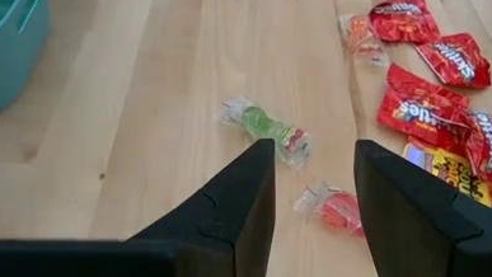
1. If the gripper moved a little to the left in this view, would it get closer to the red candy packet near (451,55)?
No.
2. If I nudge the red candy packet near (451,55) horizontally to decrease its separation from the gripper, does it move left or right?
Left.
